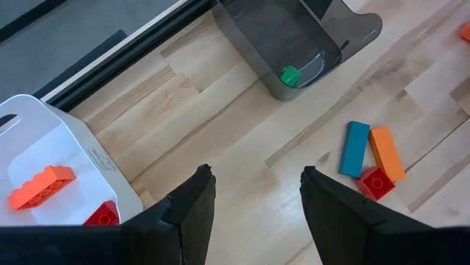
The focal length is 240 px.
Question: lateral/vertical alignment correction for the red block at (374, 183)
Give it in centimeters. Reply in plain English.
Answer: 16.6 cm to the right and 10.7 cm down, then it's aligned.

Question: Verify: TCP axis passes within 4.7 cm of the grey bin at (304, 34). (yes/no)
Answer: no

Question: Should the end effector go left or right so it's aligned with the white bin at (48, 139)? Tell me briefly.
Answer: Left for the white bin at (48, 139).

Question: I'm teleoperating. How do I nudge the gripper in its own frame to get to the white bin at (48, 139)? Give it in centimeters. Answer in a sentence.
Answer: In the end effector's own frame, reaching the white bin at (48, 139) takes a move of 27.6 cm to the left, 6.4 cm down and 21.1 cm forward.

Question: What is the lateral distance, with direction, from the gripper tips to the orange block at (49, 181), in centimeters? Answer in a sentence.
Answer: It's 23.8 cm to the left.

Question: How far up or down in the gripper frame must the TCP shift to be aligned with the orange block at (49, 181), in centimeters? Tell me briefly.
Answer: Estimate: 9.5 cm down.

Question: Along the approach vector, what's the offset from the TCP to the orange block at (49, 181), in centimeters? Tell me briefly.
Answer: 15.1 cm in the pointing direction.

